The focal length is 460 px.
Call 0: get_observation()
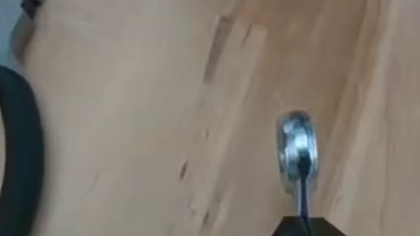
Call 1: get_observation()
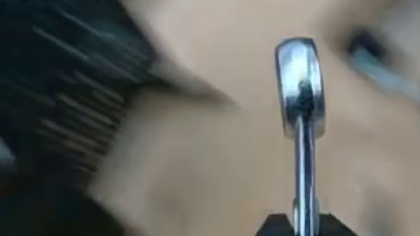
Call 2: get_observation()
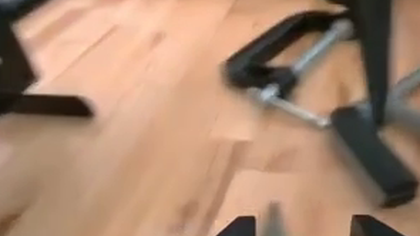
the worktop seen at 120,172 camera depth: 13 inches
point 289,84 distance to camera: 15 inches
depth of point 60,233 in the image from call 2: 12 inches
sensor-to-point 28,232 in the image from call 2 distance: 12 inches
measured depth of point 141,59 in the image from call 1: 18 inches
